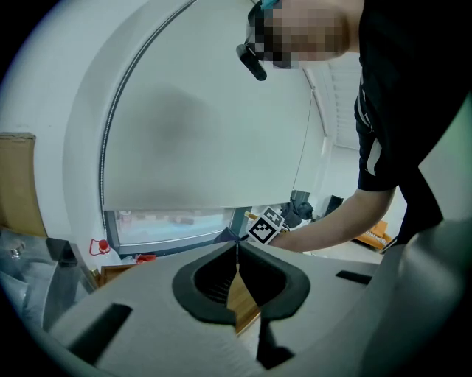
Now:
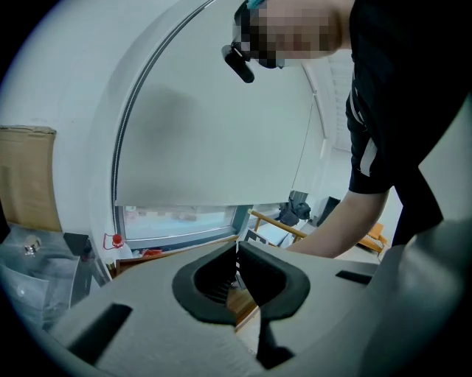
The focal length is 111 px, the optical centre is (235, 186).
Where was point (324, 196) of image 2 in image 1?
[326, 195]
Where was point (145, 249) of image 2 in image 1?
[138, 255]
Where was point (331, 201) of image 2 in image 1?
[334, 200]
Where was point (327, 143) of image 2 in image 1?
[328, 141]
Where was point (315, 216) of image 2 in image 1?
[318, 216]
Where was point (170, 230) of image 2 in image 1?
[166, 234]
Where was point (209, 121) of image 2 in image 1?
[199, 119]
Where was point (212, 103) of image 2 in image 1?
[202, 99]
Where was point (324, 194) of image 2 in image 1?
[326, 193]
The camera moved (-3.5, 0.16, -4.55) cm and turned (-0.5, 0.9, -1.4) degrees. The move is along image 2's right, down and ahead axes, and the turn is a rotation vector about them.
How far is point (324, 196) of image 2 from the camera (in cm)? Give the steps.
Match in image 1: (326, 195)
Lens distortion: too large to triangulate
Estimated depth ≈ 303.5 cm
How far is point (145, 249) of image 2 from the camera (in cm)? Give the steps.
Match in image 1: (138, 255)
Lens distortion: too large to triangulate
Estimated depth ≈ 50.4 cm
